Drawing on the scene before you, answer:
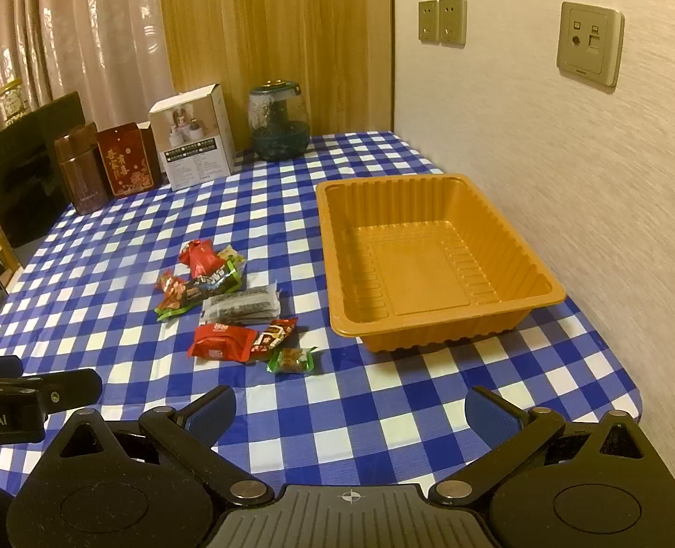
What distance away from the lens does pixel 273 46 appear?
65.1 cm

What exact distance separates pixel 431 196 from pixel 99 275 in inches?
20.57

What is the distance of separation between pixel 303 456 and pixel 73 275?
50.0cm

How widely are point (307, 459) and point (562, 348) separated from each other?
0.27 m

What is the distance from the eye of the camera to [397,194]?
0.47 m

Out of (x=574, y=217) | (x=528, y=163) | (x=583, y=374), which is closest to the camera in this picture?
(x=583, y=374)

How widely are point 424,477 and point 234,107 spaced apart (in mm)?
791

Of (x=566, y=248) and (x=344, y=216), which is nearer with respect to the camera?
(x=566, y=248)

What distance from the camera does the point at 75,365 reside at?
32.9 centimetres

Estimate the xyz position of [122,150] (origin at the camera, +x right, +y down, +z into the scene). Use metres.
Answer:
(-0.458, -0.273, 0.614)

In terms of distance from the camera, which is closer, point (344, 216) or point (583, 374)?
point (583, 374)

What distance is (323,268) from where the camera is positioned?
429mm

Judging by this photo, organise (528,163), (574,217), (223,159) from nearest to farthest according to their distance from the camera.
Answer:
(574,217) → (528,163) → (223,159)

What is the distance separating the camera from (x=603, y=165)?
271 mm

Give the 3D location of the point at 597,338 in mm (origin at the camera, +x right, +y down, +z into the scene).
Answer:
(285, 65, 302)

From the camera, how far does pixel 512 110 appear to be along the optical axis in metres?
0.40

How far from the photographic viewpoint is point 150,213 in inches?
23.93

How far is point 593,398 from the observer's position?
0.824 feet

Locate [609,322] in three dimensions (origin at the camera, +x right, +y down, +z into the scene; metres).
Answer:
(0.295, 0.045, 0.295)

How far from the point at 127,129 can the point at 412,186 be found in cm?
58.1

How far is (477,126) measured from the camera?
48.8 cm

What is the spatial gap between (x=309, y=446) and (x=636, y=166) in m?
0.39

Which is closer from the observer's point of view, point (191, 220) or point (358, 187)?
point (358, 187)
